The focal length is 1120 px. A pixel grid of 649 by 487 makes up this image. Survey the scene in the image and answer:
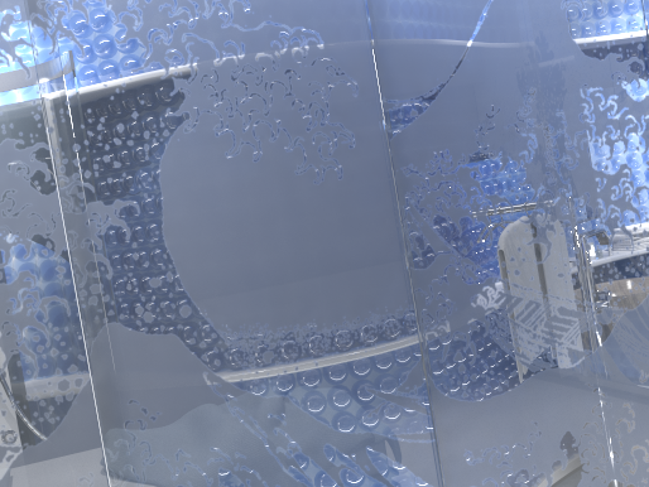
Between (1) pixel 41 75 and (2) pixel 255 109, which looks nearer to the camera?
(1) pixel 41 75

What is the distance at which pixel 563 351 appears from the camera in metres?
3.89

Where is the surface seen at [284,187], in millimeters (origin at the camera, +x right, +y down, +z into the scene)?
(-127, -180, 3587)

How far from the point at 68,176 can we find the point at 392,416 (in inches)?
51.4

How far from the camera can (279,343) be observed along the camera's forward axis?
11.8 feet

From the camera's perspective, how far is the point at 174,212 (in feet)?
11.4

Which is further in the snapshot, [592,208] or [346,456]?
[592,208]

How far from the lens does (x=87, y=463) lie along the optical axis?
3416mm

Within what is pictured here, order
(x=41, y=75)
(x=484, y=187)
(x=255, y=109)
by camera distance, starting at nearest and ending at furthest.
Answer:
1. (x=41, y=75)
2. (x=255, y=109)
3. (x=484, y=187)

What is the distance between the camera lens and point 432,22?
373cm

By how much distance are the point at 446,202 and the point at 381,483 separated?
96cm

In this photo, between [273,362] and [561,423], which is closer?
[273,362]

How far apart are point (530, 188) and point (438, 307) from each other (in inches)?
20.9

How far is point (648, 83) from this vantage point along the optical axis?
13.1 feet

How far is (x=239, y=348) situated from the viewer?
3.54 metres

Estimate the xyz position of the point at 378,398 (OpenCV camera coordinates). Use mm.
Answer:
(177, 508, 3693)

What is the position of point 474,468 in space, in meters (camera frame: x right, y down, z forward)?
(0.50, 0.76, 3.78)

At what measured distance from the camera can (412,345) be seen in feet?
12.2

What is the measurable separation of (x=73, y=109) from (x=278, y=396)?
110cm

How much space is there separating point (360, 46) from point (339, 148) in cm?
35

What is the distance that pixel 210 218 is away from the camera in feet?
11.5

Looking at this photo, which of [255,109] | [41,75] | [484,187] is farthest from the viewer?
[484,187]

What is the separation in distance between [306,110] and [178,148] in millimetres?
437
